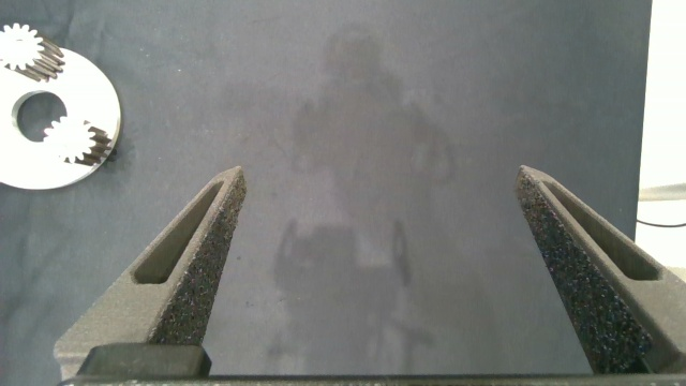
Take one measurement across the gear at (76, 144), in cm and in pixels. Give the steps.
Real span ~ 3.8 cm
Edges: (72, 162), (82, 120)
Span in pixels = sqrt((82 - 72)**2 + (162 - 120)**2) = 43 px
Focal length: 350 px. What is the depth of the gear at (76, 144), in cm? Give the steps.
Depth = focal length * real span / span in pixels = 350 * 3.8 / 43 = 30.9 cm
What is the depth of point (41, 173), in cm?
32.6
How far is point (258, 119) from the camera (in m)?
0.350
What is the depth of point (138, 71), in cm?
34.4
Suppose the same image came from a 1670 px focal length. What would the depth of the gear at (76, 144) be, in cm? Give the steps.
Depth = focal length * real span / span in pixels = 1670 * 3.8 / 43 = 147.6 cm
